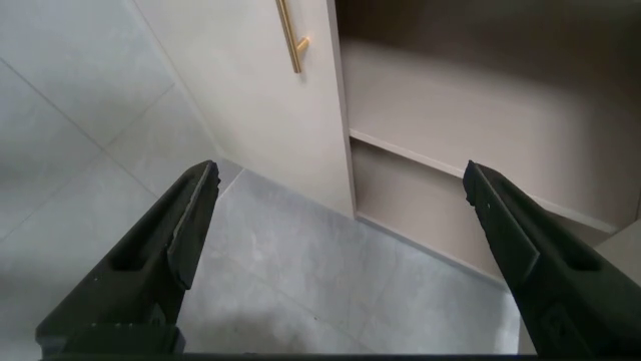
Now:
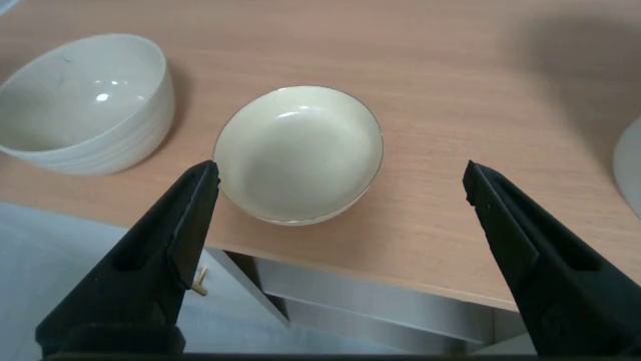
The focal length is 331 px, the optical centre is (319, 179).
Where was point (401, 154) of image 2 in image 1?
out of view
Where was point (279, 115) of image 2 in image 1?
out of view
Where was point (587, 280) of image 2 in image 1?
on the gripper
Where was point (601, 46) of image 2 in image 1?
out of view
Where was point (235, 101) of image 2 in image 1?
out of view
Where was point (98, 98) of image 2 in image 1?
out of view
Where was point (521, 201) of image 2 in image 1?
on the gripper
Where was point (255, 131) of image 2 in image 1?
out of view
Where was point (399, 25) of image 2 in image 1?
out of view
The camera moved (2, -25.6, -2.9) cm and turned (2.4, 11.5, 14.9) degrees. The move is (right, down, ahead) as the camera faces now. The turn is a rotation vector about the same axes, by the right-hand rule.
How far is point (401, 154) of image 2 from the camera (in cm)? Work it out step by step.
Match in image 1: out of view, so can't triangulate
Estimated depth ≈ 28.0 cm
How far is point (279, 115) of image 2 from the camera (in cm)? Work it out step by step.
Match in image 1: out of view, so can't triangulate
Estimated depth ≈ 30.2 cm
